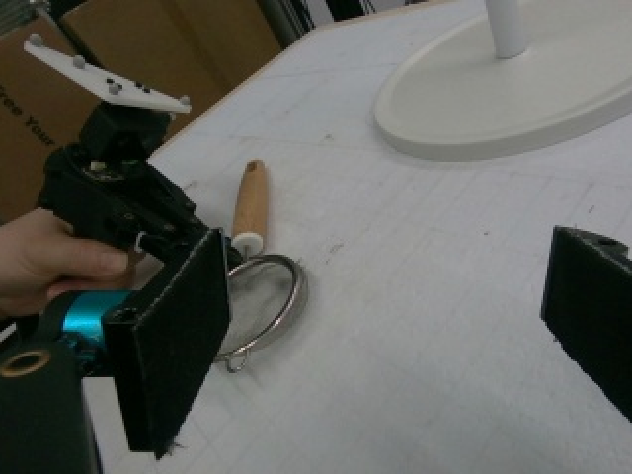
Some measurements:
front-most of the spot at pixel column 463, row 326, the spot at pixel column 232, row 283:
The spot at pixel column 463, row 326
the spot at pixel column 516, row 439 z-depth:
12.8 cm
the spot at pixel column 228, row 368 z distance from camera:
21.3 cm
